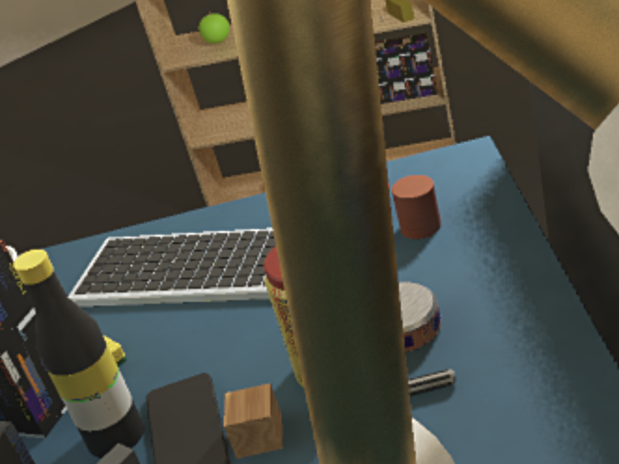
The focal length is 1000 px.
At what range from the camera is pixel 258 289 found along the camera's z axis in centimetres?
118.8

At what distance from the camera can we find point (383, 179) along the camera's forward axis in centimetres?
57.0

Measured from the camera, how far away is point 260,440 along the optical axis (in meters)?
0.977

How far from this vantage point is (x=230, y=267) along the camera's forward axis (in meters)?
1.238

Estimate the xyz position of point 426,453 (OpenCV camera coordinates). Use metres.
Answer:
(0.090, 0.171, 0.765)

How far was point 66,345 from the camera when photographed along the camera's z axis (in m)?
0.957

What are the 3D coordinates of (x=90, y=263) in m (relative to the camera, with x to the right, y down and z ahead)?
(-0.280, 0.041, 1.322)

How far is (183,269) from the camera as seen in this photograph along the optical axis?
1261 millimetres

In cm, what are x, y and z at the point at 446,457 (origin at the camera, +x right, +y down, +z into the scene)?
(10.7, 17.5, 77.1)

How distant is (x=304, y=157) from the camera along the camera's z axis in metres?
0.535

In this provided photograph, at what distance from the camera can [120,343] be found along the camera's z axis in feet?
3.900

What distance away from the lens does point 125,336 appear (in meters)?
1.198
